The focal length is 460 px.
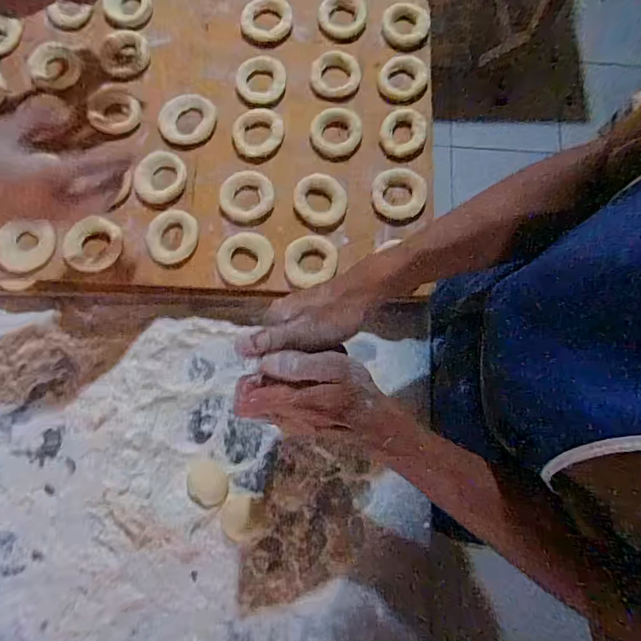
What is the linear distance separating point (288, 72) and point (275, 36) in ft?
0.187

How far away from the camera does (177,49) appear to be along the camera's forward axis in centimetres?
58.6

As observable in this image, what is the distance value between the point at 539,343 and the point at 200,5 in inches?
22.89

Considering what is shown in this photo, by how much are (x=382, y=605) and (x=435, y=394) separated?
0.765 ft

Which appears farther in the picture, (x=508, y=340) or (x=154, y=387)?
(x=154, y=387)

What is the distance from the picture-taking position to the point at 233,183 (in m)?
0.537

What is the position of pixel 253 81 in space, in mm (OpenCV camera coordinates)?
(-83, -296, 572)

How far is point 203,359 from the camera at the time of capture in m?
0.535

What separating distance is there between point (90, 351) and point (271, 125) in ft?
1.126

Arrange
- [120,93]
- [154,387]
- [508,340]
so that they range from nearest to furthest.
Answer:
[508,340] < [154,387] < [120,93]

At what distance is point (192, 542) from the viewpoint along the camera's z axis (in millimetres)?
480

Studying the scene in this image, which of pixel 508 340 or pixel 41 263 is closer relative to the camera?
pixel 508 340

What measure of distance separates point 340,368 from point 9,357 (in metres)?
0.407

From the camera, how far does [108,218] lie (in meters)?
0.521

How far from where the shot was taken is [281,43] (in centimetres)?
59.2

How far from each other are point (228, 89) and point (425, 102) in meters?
0.248

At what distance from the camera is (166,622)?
1.543ft

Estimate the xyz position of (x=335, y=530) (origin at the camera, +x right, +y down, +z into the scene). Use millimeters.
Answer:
(17, 225, 496)

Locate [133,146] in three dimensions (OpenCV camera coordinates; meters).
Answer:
(-0.222, -0.207, 0.548)

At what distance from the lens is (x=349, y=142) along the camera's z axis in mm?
547

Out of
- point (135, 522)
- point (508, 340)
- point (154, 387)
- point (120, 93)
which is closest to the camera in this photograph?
point (508, 340)

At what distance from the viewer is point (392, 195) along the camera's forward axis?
1.804 ft

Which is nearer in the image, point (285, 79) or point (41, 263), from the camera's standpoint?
point (41, 263)
